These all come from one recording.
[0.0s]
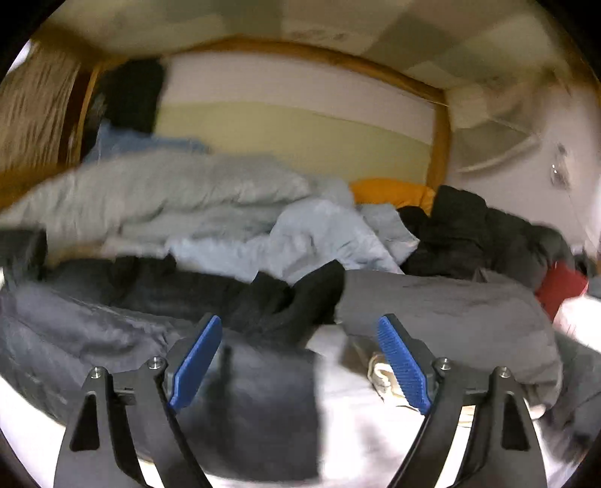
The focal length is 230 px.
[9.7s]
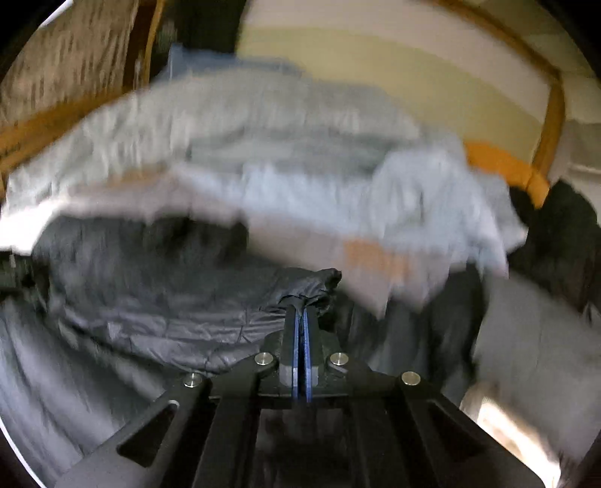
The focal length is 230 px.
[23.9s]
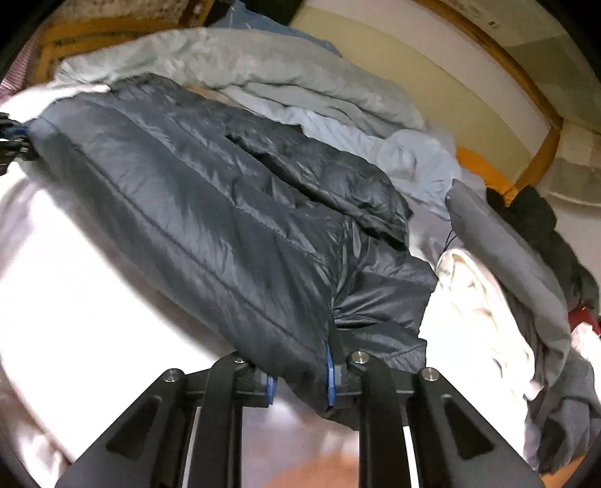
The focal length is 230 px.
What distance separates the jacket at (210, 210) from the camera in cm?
10.3 centimeters
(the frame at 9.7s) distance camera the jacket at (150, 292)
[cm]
20.3 centimeters
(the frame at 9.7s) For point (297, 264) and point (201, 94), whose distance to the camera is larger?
point (201, 94)
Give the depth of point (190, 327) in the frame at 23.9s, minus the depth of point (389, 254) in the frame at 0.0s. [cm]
-42.4 centimeters
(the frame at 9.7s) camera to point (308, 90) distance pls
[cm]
55.0 centimeters
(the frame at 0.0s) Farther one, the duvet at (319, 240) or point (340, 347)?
the duvet at (319, 240)
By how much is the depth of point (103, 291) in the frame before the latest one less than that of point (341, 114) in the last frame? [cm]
43.5 centimeters
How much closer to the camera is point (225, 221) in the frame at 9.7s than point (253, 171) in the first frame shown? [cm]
43.6 centimeters
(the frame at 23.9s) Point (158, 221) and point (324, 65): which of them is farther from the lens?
point (324, 65)
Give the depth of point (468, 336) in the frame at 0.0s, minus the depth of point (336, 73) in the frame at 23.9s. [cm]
-41.9 centimeters
